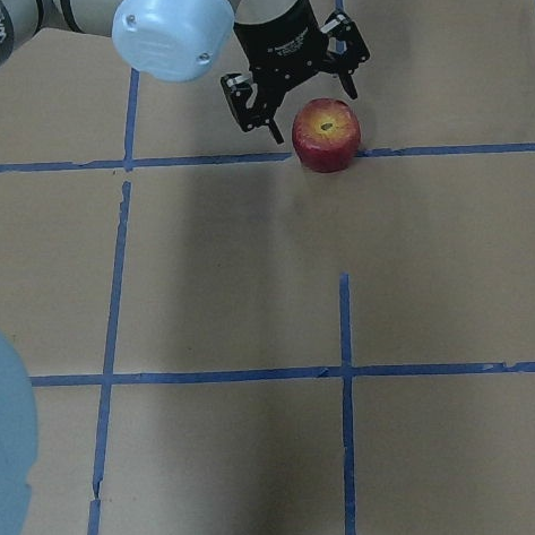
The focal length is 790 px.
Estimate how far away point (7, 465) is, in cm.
28.9
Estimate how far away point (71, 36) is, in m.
0.971
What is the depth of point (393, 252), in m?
0.833
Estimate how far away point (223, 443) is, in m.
0.766
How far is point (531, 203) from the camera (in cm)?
84.9
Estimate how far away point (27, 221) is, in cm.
87.1
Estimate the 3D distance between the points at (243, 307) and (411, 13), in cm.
40.3
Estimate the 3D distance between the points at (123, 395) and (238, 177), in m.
0.256
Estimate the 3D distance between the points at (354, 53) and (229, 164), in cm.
19.8
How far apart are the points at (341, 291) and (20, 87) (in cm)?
45.7
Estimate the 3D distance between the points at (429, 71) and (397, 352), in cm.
32.9
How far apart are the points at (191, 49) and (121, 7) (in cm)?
5.9
